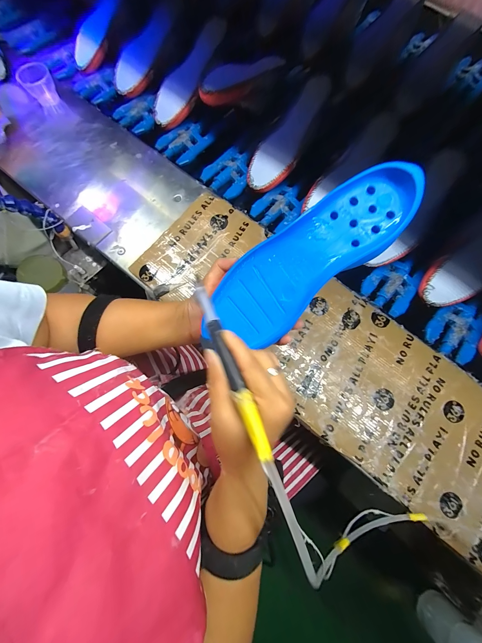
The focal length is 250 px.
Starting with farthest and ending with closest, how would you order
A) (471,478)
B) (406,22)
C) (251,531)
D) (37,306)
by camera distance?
(406,22) → (471,478) → (37,306) → (251,531)

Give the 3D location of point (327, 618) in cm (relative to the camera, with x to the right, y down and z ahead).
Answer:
(20.5, 70.3, 59.7)

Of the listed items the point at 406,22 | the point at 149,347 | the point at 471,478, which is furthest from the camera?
the point at 406,22

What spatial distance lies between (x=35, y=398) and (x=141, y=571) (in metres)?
0.132

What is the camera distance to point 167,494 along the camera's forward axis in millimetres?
199

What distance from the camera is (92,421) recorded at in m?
0.183

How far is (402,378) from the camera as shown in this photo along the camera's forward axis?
0.416m

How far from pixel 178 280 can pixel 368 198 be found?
12.51 inches

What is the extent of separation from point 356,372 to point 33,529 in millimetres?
416

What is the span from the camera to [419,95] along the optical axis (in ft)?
2.025

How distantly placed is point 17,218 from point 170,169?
0.432m

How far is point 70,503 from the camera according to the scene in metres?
0.150

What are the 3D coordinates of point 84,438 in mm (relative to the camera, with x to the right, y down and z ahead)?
(-107, 80, 172)

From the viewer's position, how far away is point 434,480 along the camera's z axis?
380 millimetres

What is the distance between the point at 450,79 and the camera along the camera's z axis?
649 mm

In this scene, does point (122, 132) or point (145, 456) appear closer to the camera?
point (145, 456)

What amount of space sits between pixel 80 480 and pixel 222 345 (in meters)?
0.131

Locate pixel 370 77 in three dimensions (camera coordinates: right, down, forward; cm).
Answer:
(32.7, -61.4, 63.6)

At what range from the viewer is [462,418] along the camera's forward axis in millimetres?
401

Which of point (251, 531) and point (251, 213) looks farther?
point (251, 213)

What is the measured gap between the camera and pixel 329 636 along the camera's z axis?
56.3cm

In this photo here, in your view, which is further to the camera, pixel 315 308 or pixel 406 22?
pixel 406 22

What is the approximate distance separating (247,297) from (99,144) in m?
0.521
